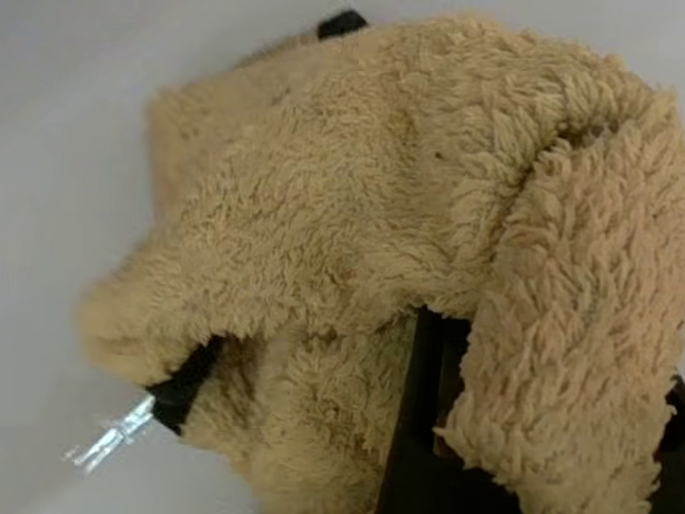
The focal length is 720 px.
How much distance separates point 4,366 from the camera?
7.24 inches

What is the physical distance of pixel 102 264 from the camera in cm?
18.3

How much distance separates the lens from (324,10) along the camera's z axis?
0.179m

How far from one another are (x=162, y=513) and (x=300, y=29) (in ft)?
0.399

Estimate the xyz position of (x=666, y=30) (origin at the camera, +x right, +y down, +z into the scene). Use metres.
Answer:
(0.079, -0.055, 0.163)

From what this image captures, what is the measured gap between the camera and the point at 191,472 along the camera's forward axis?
18.0 centimetres

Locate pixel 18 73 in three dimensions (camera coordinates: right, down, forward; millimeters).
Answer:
(-76, -44, 186)

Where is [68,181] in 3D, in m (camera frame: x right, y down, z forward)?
(-0.064, -0.018, 0.184)

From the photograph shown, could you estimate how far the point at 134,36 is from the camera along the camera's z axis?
18.4 cm

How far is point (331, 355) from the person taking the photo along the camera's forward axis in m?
0.119

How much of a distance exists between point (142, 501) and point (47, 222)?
7.0 centimetres

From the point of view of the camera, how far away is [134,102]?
18.4cm

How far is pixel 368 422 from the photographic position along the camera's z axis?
11.8 cm

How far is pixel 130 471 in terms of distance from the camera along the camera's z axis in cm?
18.0
